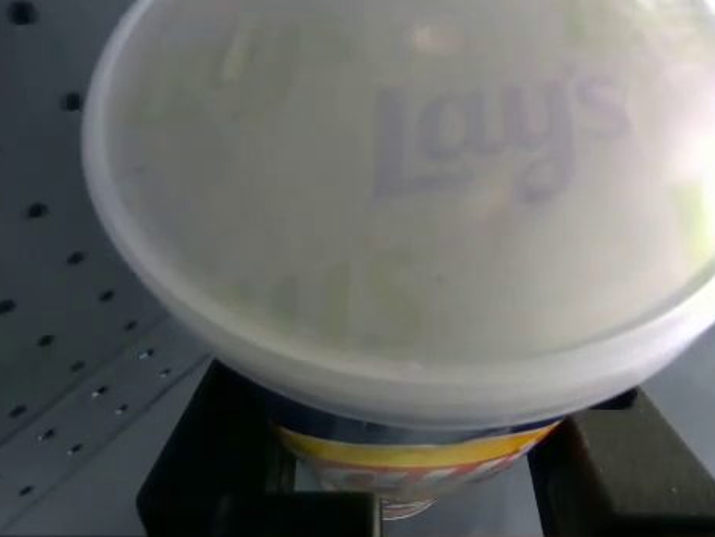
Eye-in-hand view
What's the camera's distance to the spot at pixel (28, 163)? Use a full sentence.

The estimated depth of the spot at pixel (28, 163) from the camera is 16.1 cm.

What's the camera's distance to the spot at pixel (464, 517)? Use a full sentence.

The estimated depth of the spot at pixel (464, 517) from the camera is 22.1 cm.

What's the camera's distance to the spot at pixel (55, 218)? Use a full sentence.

The estimated depth of the spot at pixel (55, 218) from the camera is 17.6 cm.

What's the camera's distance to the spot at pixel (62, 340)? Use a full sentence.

The estimated depth of the spot at pixel (62, 340) from the camera is 20.0 cm.

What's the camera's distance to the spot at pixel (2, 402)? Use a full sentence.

The estimated depth of the spot at pixel (2, 402) from the camera is 19.5 cm.

